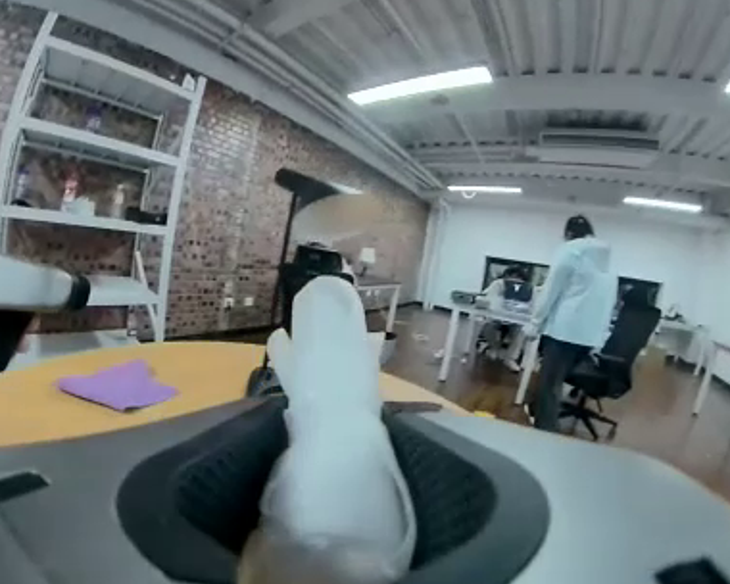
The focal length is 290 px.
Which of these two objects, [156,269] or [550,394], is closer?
[550,394]

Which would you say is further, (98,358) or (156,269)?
(156,269)

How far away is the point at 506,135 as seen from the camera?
3825mm

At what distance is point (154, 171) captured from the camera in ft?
6.150

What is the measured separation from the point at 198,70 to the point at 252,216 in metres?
1.519

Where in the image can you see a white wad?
[329,367]

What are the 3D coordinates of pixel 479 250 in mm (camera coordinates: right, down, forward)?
(2439, -842, 6070)

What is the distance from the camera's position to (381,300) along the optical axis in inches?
224.84

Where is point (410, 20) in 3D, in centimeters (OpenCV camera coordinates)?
(45.7, -226.7, 188.8)

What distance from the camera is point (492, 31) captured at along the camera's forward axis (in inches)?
73.12

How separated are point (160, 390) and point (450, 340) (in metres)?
2.633

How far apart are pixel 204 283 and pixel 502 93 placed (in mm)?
3556

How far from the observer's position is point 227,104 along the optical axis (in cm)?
226.6

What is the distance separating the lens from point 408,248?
6.204m

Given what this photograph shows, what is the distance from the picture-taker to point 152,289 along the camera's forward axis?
208.1cm

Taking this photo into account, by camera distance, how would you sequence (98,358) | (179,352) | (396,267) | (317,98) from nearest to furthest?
(98,358) < (179,352) < (317,98) < (396,267)

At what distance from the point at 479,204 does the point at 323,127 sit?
396.1 centimetres

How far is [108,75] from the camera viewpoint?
104.2 centimetres
